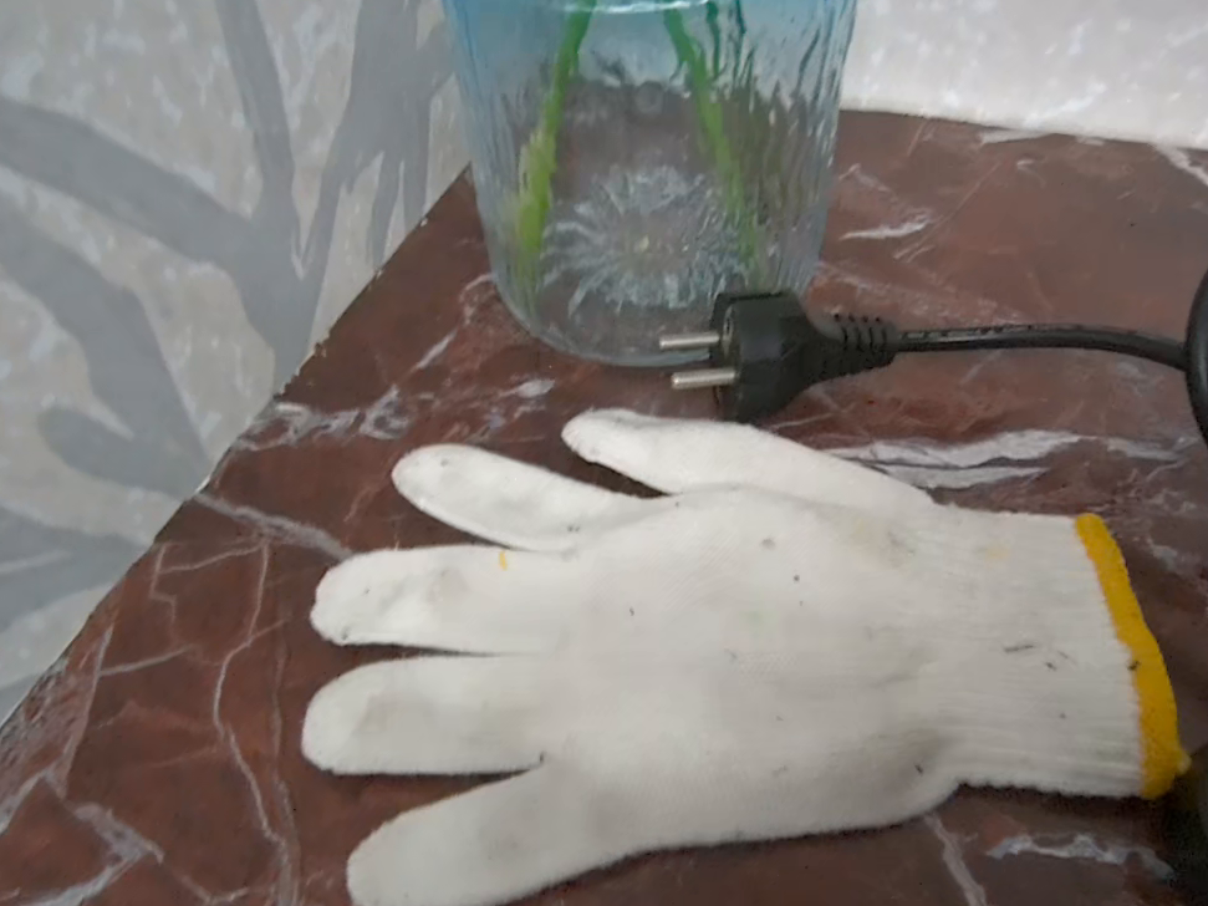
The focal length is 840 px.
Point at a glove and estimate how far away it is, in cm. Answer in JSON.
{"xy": [704, 656], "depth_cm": 21.1}
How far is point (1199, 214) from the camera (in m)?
0.309
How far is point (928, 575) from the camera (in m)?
0.218
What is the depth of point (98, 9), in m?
0.257
